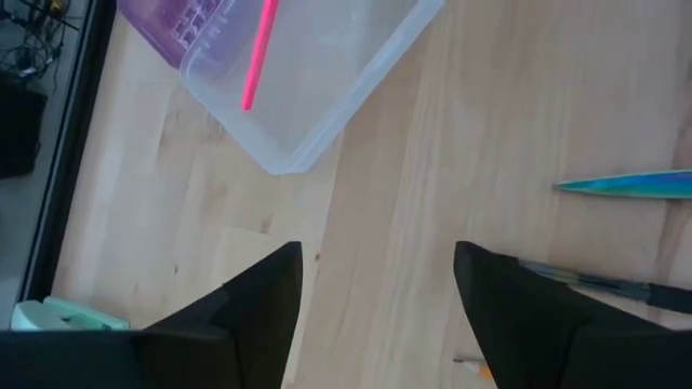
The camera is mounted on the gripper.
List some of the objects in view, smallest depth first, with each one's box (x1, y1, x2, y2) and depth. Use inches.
1. iridescent blue scissors: [556, 170, 692, 200], 6.8 in
2. clear plastic container: [181, 0, 443, 174], 10.4 in
3. mint green plastic object: [11, 297, 130, 331], 12.6 in

